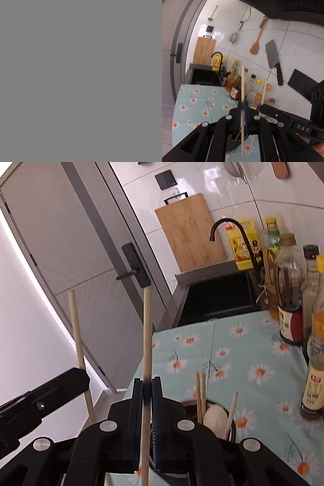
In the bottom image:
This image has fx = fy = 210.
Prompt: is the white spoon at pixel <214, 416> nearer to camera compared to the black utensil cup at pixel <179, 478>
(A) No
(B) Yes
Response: A

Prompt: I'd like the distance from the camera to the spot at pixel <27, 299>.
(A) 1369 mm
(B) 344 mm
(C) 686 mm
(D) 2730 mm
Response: A

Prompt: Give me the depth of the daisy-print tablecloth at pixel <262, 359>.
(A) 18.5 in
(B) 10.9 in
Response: A

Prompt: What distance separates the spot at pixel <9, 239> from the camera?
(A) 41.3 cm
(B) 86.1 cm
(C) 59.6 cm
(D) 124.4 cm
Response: D

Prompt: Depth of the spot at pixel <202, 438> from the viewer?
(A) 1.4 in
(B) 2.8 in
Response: B

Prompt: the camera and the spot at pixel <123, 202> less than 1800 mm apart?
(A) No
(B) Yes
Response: B

